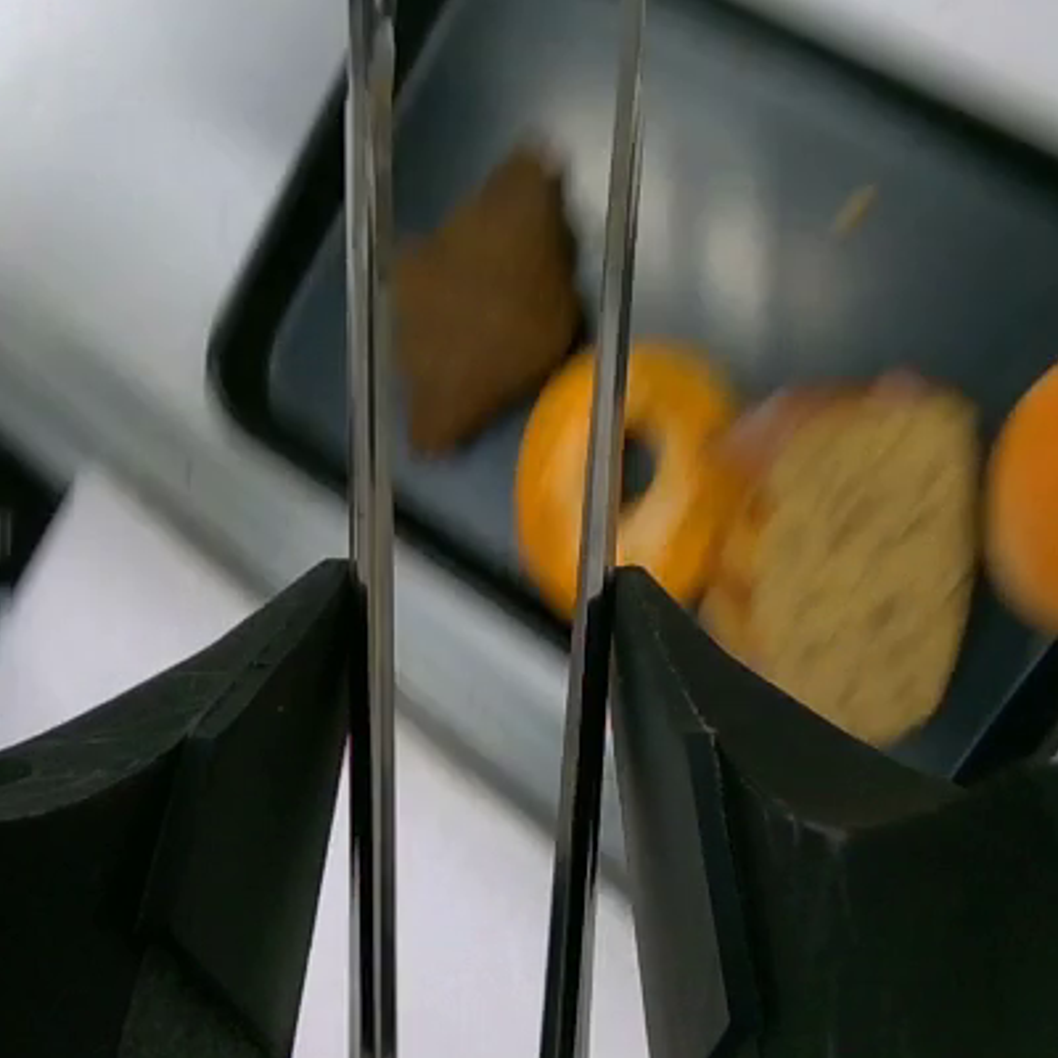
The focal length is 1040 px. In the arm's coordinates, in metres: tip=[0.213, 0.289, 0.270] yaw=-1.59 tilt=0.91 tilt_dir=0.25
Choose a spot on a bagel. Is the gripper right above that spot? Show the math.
Bagel: at (670, 474)
Where the gripper would land: (704, 506)
Gap right in the picture ≈ -0.012 m
Gap up in the picture ≈ 0.011 m
Picture right, in the arm's axes = (cos(yaw), sin(yaw)) = (cos(-1.59), sin(-1.59)) = (-0.019, -1.000)
Picture up, in the arm's axes = (-sin(yaw), cos(yaw)) = (1.000, -0.019)
Move = gap right × picture right + gap up × picture up = -0.012 × (-0.019, -1.000) + 0.011 × (1.000, -0.019) = (0.011, 0.012) m
New position = tip + move = (0.213, 0.289) + (0.011, 0.012) = (0.224, 0.301) m
Distance to move = √(0.011² + 0.012²) = 0.016 m
Lined up (within 0.02 m)? 0.016 < 0.02, so yes
